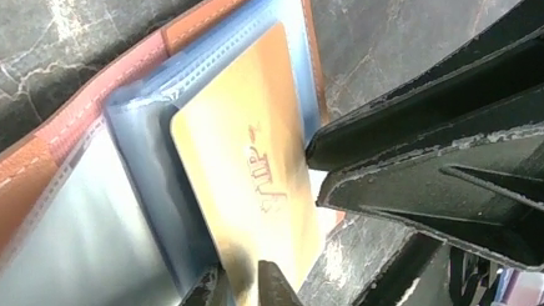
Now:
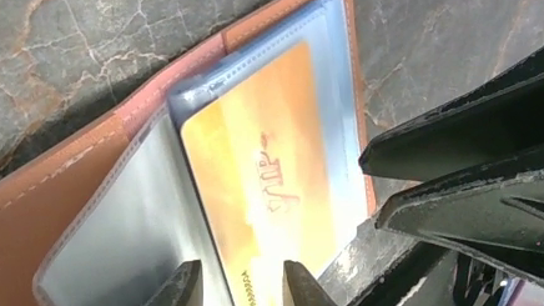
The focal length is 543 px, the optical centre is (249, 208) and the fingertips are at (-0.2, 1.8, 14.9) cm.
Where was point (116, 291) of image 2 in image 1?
out of view
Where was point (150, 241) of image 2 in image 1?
[94, 277]
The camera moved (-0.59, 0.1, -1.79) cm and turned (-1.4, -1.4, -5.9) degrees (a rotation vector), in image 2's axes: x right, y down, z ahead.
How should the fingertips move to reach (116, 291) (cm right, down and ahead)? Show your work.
Match in image 1: out of view, so can't triangulate
Estimated depth ≈ 13.3 cm
Right of the camera = (x − centre x) × depth ÷ focal length = (116 − 249) × 13.3 ÷ 543 = -3.3 cm
Down from the camera = (y − centre y) × depth ÷ focal length = (291 − 208) × 13.3 ÷ 543 = 2.0 cm
From the fingertips = (right, down, depth) − fingertips = (-3.3, 2.0, 13.3) − (-0.2, 1.8, 14.9) = (-3.1, 0.2, -1.6) cm
Between the fingers? maybe
